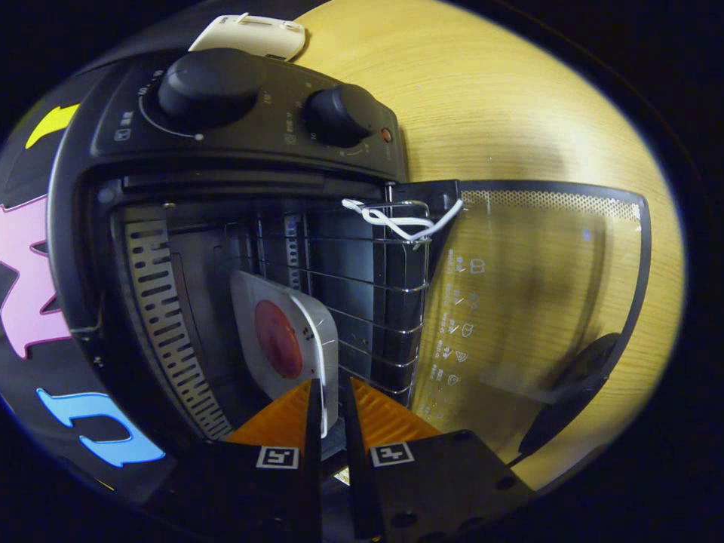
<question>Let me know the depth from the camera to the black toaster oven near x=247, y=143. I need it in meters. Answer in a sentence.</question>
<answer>The camera is 0.071 metres from the black toaster oven near x=247, y=143.</answer>
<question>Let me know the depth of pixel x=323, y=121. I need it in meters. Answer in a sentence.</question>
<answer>The camera is 0.088 metres from pixel x=323, y=121.</answer>
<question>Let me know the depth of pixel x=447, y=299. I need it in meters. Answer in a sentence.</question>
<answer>The camera is 0.153 metres from pixel x=447, y=299.</answer>
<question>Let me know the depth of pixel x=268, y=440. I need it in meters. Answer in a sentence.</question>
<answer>The camera is 0.066 metres from pixel x=268, y=440.</answer>
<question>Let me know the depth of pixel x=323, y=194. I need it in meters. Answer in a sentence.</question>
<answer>The camera is 0.114 metres from pixel x=323, y=194.</answer>
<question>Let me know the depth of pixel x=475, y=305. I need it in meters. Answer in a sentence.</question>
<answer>The camera is 0.143 metres from pixel x=475, y=305.</answer>
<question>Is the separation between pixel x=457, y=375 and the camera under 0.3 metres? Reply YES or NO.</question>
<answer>YES</answer>
